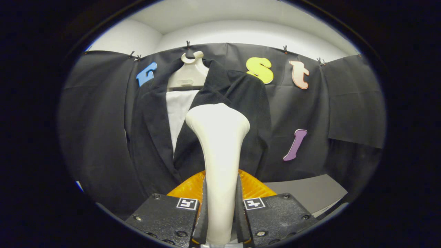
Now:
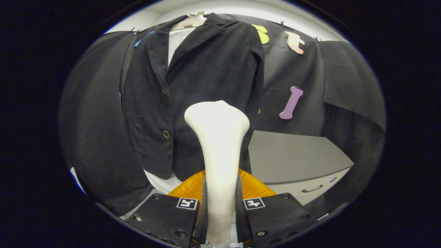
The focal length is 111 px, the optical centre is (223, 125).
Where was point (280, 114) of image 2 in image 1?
[284, 157]
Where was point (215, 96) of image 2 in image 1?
hidden
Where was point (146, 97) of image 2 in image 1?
[152, 172]
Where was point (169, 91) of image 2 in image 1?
[175, 175]
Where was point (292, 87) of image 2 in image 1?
[296, 130]
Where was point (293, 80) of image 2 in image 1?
[298, 121]
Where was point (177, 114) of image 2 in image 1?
hidden
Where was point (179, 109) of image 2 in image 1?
hidden
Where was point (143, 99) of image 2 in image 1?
[149, 172]
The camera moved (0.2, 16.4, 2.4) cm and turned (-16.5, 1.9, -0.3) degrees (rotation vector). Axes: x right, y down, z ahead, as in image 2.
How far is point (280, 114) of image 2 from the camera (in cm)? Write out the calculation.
Match in image 1: (284, 157)
Lens distortion: too large to triangulate
Depth ~ 77.9 cm
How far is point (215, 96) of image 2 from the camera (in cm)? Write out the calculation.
Match in image 1: hidden, so can't triangulate
Depth ~ 24.1 cm
